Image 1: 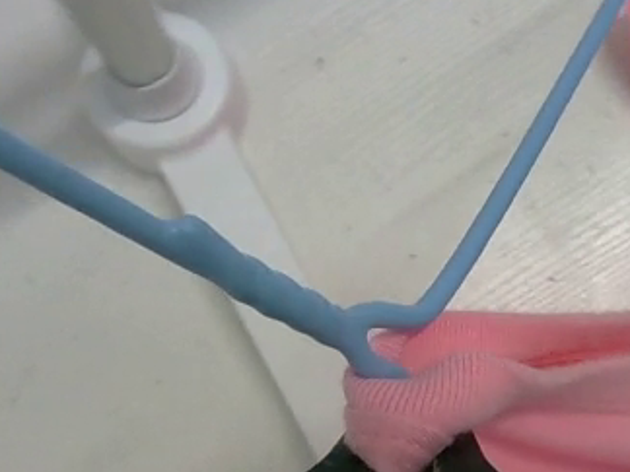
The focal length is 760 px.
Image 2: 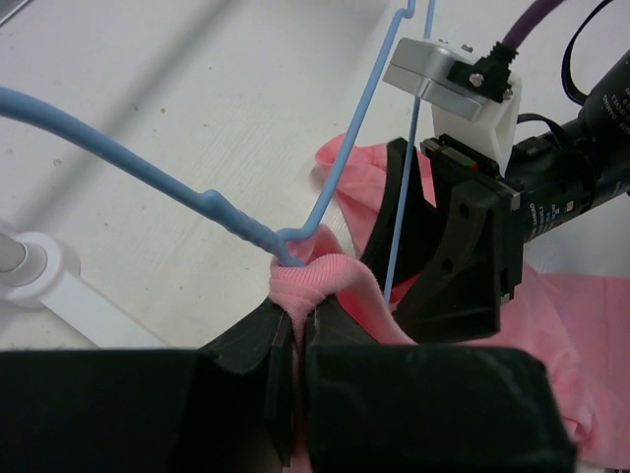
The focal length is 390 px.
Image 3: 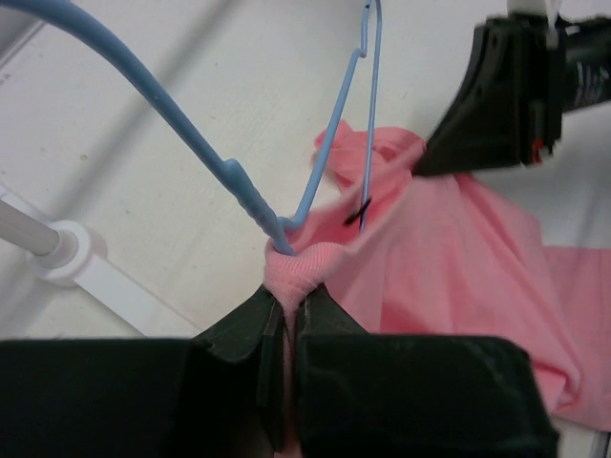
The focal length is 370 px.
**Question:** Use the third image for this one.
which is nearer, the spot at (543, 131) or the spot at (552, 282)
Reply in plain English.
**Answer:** Pretty sure it's the spot at (543, 131).

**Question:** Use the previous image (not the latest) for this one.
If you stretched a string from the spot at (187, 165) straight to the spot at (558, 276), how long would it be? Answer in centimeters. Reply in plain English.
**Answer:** Estimated: 35.6 centimeters.

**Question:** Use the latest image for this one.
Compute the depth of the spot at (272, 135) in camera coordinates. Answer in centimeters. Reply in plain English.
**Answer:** Depth: 39.0 centimeters.

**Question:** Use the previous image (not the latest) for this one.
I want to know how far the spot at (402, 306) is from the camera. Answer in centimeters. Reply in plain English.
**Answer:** It's about 22.2 centimeters away.

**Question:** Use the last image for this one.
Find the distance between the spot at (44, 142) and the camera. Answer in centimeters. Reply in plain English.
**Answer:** The camera is 38.8 centimeters from the spot at (44, 142).

